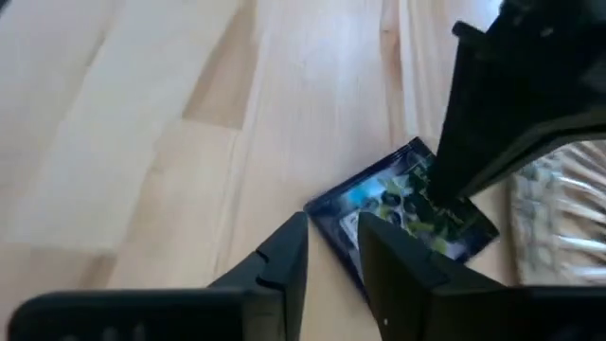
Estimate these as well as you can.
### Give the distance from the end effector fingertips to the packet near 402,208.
4.7 cm

